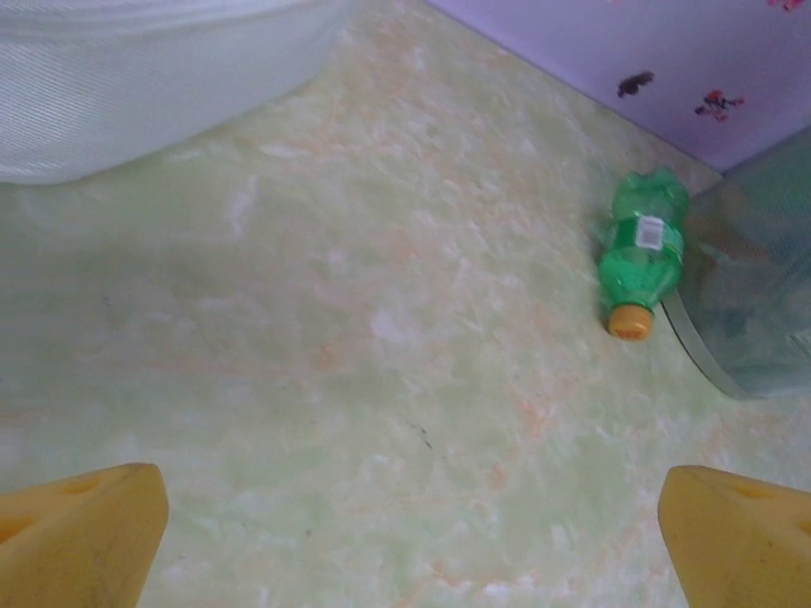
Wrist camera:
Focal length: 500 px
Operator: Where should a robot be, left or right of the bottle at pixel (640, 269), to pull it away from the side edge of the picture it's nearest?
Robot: Left.
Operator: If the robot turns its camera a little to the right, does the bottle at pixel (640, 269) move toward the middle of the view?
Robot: Yes.
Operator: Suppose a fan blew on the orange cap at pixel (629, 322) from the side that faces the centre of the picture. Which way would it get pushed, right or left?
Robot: Right.
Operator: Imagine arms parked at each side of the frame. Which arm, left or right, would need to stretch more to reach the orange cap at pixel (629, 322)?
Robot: Left.
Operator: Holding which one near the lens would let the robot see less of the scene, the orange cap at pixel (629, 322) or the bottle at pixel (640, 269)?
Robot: The bottle.
